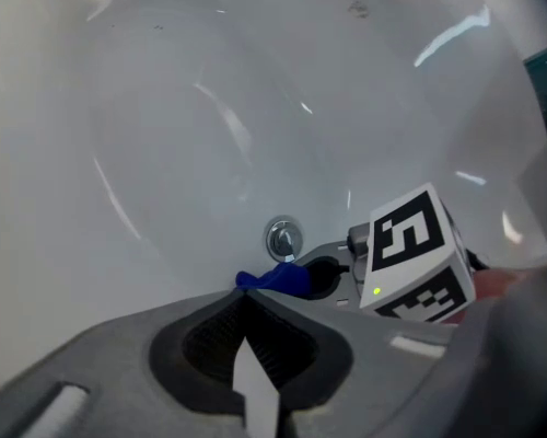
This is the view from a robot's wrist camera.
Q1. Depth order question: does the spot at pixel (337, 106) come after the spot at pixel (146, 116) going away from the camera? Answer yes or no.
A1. yes

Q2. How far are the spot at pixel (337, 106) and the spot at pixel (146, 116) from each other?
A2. 32.5 centimetres

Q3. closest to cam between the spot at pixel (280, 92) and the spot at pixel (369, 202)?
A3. the spot at pixel (280, 92)

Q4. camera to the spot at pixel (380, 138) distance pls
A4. 26.3 centimetres

